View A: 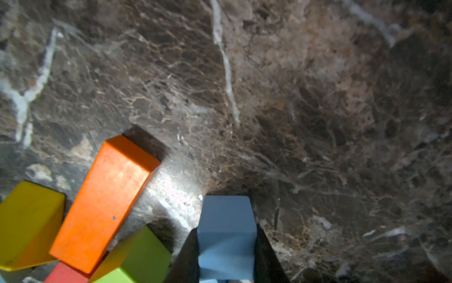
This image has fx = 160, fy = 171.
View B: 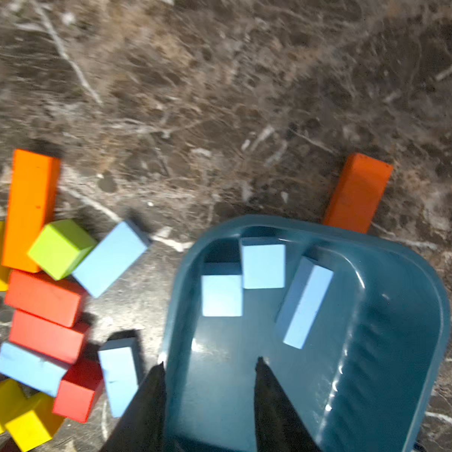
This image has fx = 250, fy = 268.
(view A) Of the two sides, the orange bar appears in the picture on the left.
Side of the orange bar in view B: left.
